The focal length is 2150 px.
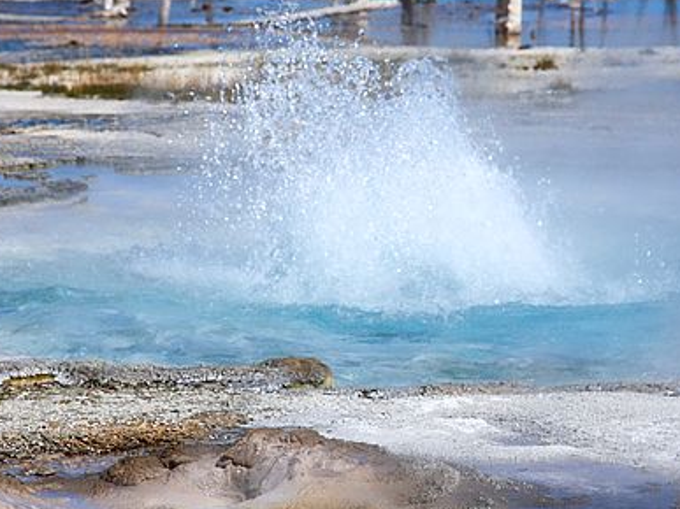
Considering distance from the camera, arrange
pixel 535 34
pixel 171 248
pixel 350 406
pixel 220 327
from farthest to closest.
pixel 535 34
pixel 171 248
pixel 220 327
pixel 350 406

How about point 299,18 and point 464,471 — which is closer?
point 464,471

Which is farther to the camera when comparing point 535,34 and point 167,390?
point 535,34

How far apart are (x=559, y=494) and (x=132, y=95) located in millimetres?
21170

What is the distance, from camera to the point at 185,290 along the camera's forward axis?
653 inches

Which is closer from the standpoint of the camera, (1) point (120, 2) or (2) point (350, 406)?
(2) point (350, 406)

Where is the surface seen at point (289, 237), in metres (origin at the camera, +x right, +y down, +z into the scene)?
(-0.43, -0.14, 18.26)

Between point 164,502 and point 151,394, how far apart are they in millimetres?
2529

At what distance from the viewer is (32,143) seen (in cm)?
2538

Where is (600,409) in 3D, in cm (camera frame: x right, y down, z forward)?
(147, 88, 1213)

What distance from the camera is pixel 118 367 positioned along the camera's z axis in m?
13.4

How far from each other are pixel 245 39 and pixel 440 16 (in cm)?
670

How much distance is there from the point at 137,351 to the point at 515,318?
293 centimetres

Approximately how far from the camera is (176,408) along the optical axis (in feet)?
40.0

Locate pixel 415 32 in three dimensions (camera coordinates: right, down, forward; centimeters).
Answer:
(149, -437, 4241)

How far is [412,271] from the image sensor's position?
17.0 meters

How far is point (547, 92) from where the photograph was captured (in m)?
31.1

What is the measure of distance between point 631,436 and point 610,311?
447 cm

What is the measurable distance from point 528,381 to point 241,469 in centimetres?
354

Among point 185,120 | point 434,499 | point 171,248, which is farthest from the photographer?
point 185,120

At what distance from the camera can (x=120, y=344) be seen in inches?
581

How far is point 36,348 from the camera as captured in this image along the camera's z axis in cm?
1449

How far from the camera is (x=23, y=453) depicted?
11009mm
